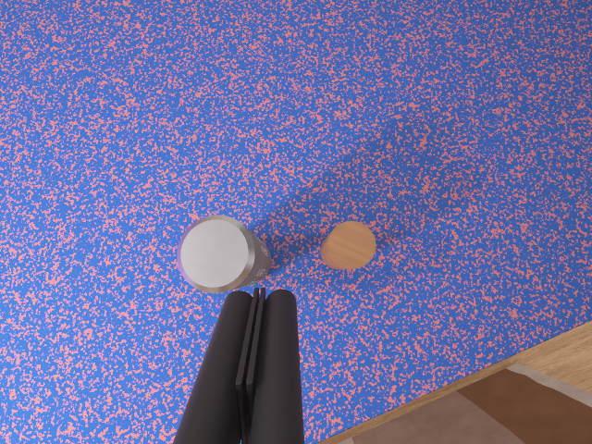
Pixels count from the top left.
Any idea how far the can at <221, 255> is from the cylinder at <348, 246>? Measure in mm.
~104 millimeters
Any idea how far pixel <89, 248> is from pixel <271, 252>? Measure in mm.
~202 millimeters
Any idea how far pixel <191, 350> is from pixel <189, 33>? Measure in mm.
~375 millimeters
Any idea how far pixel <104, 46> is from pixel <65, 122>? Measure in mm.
~107 millimeters
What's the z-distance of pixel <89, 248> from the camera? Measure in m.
~0.339 meters
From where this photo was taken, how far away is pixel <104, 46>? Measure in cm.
~38.0 centimeters
